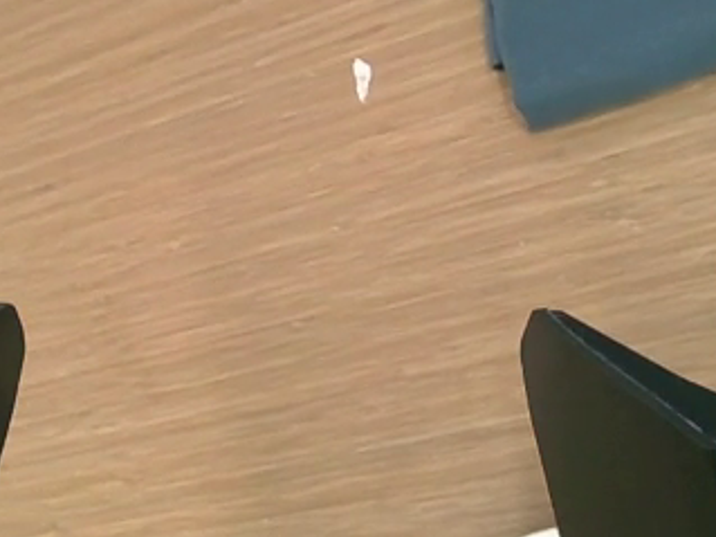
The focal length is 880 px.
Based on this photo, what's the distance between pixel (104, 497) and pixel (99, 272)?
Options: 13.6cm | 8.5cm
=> 13.6cm
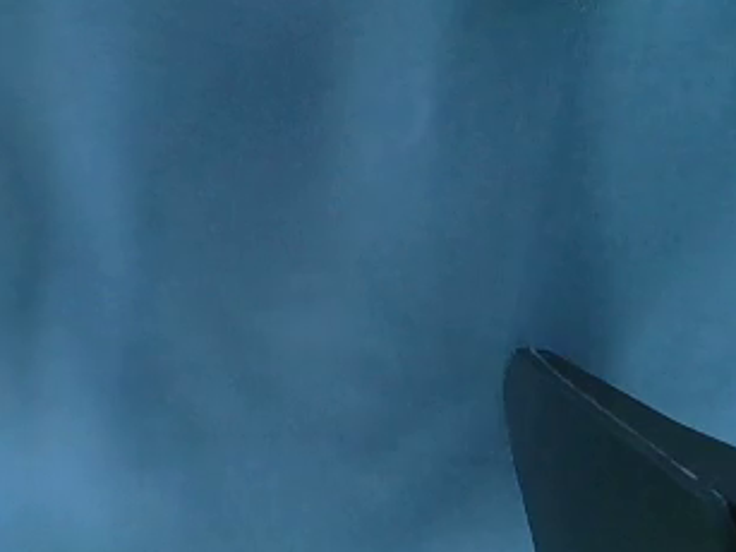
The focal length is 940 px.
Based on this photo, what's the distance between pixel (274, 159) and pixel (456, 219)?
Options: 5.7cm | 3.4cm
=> 3.4cm
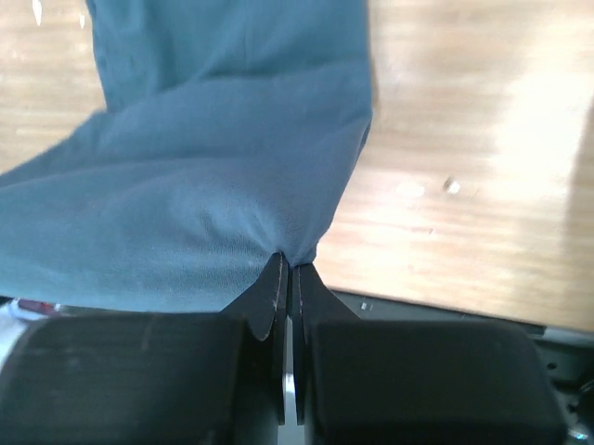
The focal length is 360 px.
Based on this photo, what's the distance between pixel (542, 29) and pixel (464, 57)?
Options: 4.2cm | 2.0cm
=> 4.2cm
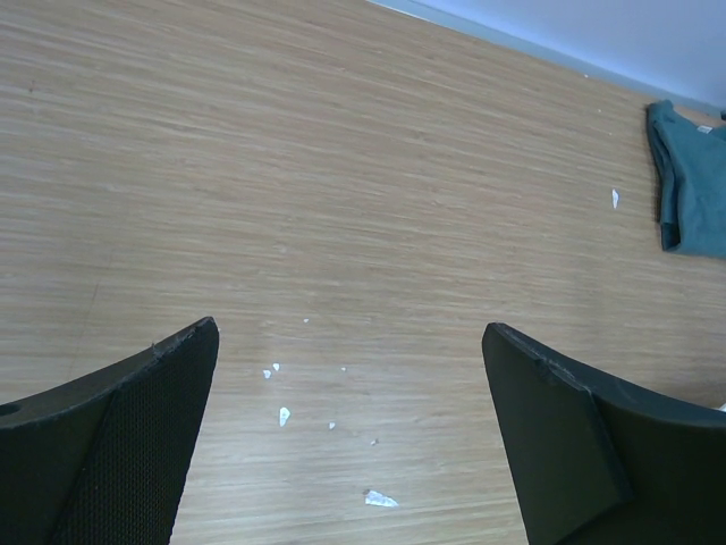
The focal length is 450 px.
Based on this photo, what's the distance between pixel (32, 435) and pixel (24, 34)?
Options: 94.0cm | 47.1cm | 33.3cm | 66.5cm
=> 47.1cm
